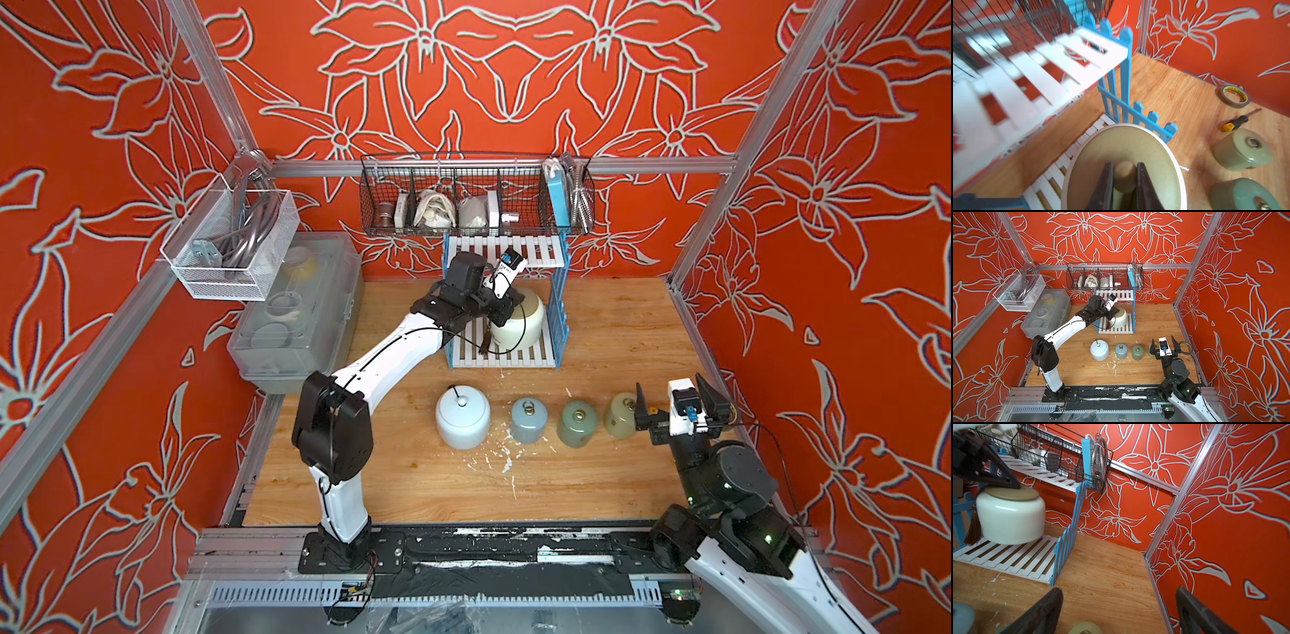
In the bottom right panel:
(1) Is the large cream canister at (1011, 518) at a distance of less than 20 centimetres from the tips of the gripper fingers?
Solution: Nope
